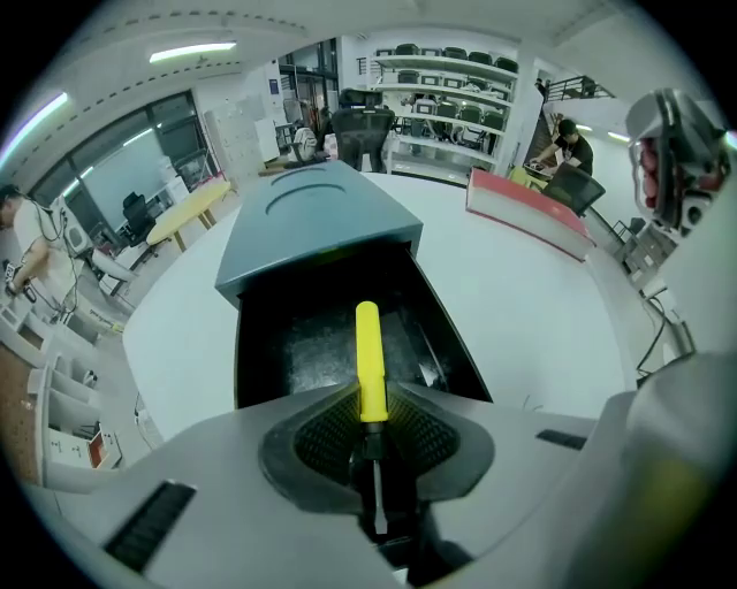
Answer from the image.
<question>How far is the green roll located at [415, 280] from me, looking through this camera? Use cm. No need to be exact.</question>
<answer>Not visible.</answer>
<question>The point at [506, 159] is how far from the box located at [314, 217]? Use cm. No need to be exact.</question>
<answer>~343 centimeters.</answer>
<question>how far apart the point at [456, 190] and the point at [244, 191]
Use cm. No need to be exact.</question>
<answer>~410 centimeters.</answer>
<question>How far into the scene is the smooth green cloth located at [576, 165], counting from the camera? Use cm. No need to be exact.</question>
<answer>Not found.</answer>
